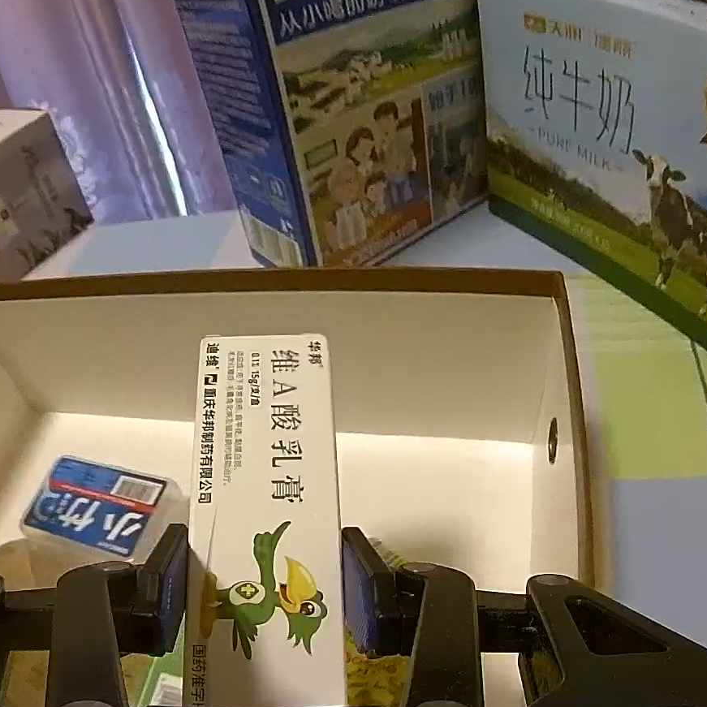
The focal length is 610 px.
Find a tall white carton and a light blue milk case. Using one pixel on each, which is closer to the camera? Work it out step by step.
Tall white carton: pixel (269, 515), depth ≈ 13.7 cm
Light blue milk case: pixel (670, 157), depth ≈ 27.5 cm
Comparison: 13.7 < 27.5
Answer: tall white carton
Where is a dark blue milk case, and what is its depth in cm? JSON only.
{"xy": [346, 70], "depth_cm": 33.1}
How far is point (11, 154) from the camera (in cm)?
48.8
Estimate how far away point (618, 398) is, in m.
0.32
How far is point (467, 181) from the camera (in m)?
0.44
